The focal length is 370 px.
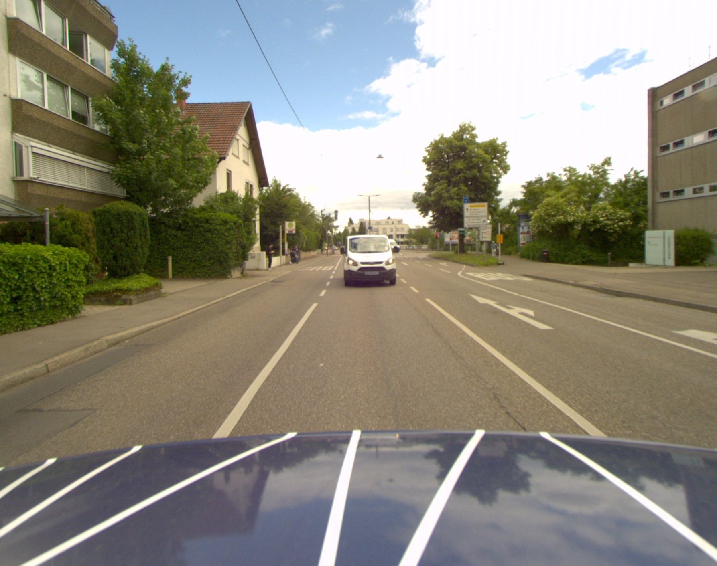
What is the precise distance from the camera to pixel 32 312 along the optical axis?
6967 millimetres

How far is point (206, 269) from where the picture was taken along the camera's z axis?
56.6 feet

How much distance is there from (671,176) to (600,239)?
5932mm

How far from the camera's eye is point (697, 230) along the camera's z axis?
896 inches

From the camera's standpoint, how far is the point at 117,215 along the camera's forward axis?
1028 cm

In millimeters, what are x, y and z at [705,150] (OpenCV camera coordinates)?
(21126, -8139, 21668)

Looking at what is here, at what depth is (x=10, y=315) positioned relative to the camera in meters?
6.62

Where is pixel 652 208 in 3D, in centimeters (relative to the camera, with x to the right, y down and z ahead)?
(2087, -532, 2560)

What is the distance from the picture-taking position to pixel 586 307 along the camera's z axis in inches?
423

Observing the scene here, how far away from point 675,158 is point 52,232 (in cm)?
3358

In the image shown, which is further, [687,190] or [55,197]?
[687,190]

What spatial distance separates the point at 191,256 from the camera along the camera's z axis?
56.4ft

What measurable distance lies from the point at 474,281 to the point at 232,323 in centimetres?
1328

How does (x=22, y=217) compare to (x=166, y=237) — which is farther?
(x=166, y=237)

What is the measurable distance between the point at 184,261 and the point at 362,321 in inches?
483

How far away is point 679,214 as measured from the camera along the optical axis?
2388 cm

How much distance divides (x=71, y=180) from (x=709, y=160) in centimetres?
3335

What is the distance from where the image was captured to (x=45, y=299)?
23.8 feet

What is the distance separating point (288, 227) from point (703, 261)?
2569cm

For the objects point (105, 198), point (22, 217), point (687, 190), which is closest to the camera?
point (22, 217)

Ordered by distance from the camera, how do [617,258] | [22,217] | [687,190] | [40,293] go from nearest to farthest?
[40,293] < [22,217] < [687,190] < [617,258]

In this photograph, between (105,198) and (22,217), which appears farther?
(105,198)

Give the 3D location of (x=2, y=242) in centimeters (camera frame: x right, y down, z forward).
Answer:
(-1029, -120, 1044)
